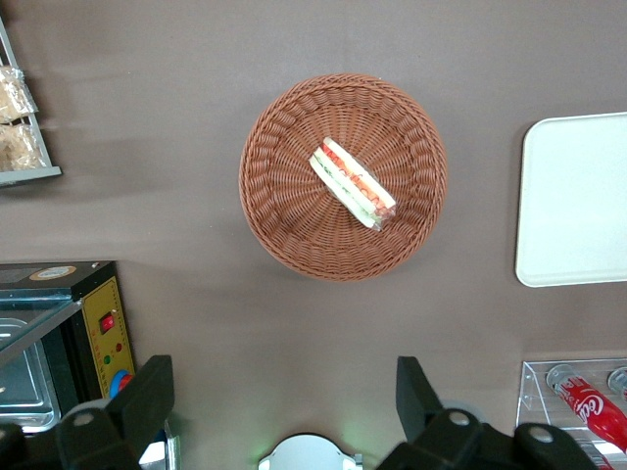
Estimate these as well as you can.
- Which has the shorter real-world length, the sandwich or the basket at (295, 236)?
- The sandwich.
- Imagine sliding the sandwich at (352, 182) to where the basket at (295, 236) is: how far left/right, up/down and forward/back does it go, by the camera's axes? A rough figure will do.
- 8cm to the left; 7cm down; 10cm forward.
